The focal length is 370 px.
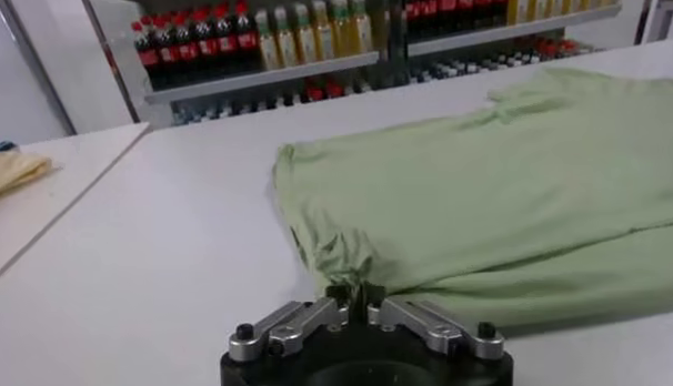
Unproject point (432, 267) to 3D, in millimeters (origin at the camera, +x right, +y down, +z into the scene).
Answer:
(67, 53, 257)

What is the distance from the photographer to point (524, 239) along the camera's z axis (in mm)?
266

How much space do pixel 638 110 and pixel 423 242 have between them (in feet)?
1.123

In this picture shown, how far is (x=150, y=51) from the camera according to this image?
1295 millimetres

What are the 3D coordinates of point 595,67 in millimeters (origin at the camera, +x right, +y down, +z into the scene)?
(425, -206, 607)

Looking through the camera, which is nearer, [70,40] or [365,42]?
[365,42]

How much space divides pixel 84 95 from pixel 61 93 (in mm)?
109

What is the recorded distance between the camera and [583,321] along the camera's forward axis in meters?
0.227

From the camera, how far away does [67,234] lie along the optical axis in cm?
36.7

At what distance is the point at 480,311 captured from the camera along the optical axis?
23.5cm

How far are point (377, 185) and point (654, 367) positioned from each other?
230 millimetres

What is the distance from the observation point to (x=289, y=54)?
1362 mm

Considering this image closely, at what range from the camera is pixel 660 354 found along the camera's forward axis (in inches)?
7.20

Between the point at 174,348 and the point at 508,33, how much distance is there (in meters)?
1.576

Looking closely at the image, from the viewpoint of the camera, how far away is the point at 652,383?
0.172 meters

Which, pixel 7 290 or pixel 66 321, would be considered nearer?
pixel 66 321

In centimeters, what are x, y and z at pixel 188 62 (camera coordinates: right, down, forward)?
(-54.0, -47.3, 133.1)

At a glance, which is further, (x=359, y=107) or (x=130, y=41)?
(x=130, y=41)

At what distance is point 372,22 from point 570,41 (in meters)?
0.864

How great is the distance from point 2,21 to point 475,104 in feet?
7.371

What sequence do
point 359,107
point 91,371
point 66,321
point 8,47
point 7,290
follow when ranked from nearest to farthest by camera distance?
point 91,371 → point 66,321 → point 7,290 → point 359,107 → point 8,47

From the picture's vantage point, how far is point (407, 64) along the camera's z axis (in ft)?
4.319

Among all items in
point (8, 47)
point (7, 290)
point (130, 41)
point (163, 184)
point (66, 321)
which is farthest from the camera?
point (8, 47)
